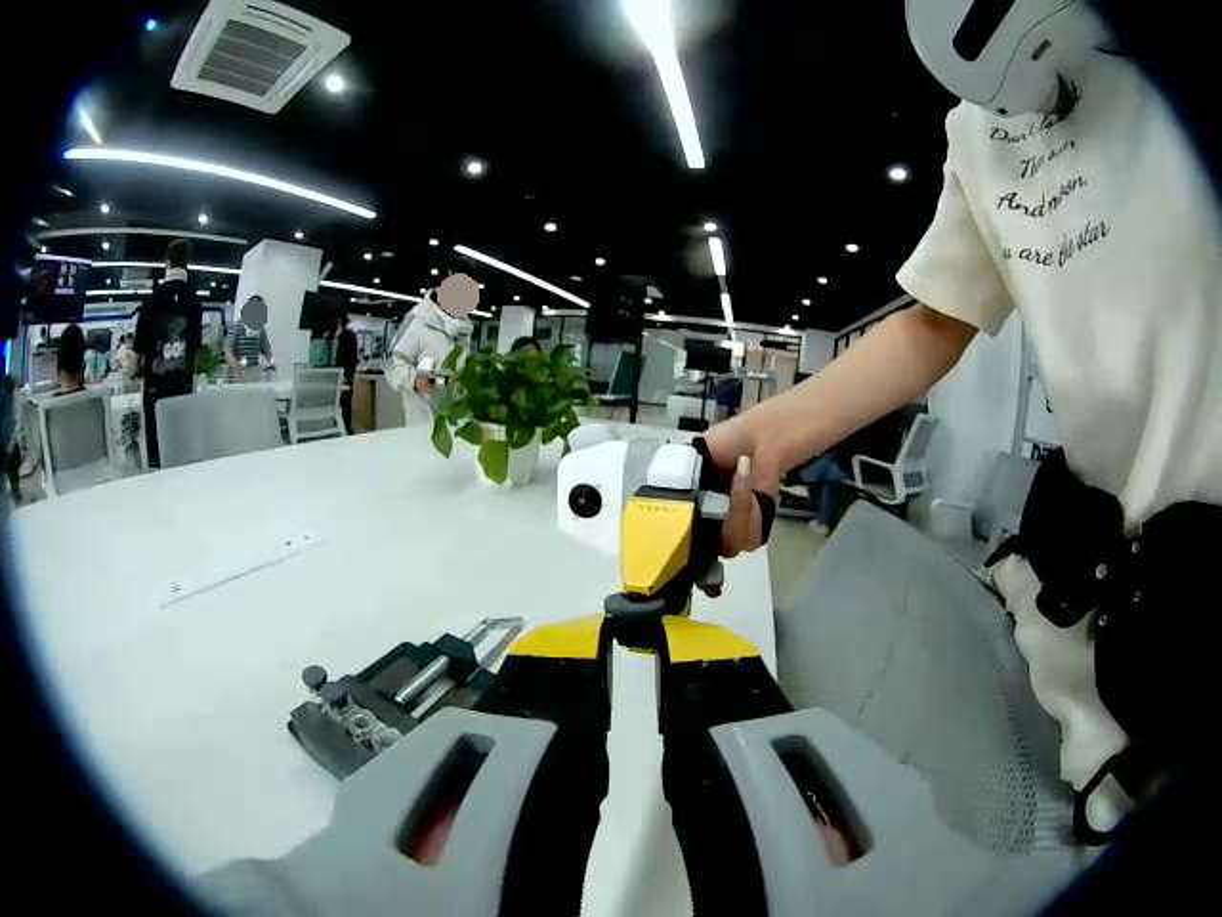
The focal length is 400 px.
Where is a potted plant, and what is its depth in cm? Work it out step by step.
Location: (506, 402)
Opposite edges: (511, 354), (511, 484)
Apparent size = 484 − 354 = 130 px
Real size ≈ 25.6 cm
Distance from the camera = focal length × real size / apparent size = 400 × 25.6 / 130 = 78.8 cm
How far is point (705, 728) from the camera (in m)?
0.061
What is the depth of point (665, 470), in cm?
17.5
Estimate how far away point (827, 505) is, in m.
2.535
